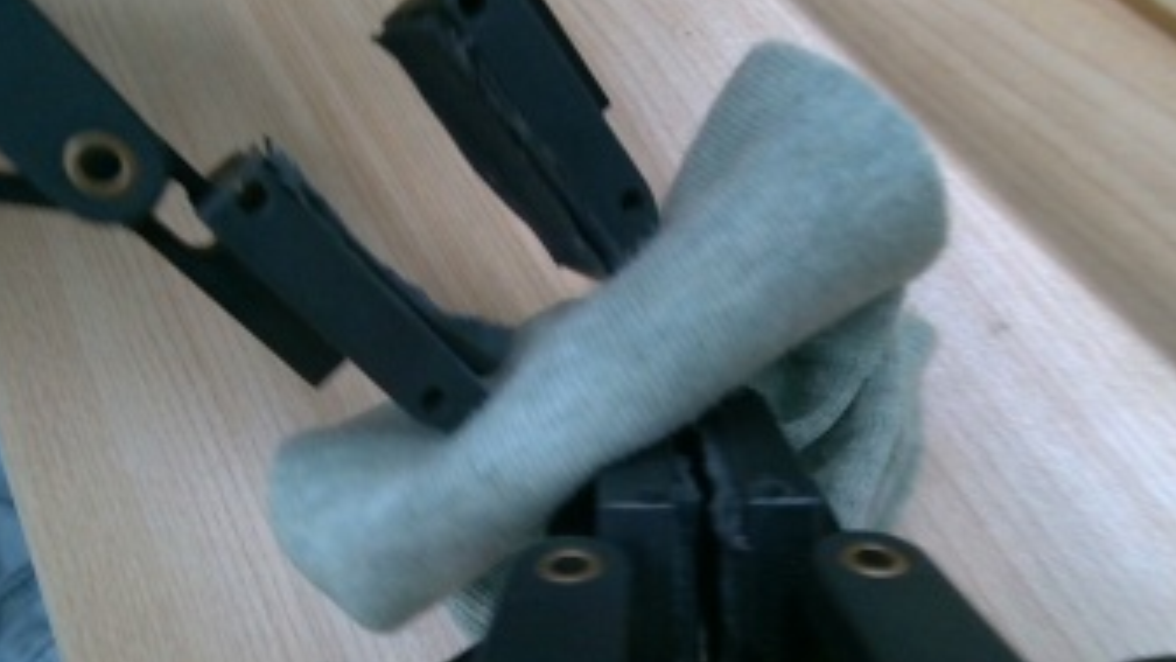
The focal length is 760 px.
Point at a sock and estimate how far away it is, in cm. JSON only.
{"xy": [638, 348], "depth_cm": 6.8}
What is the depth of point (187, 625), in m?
0.126
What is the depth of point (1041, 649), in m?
0.104
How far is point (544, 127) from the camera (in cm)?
8.3
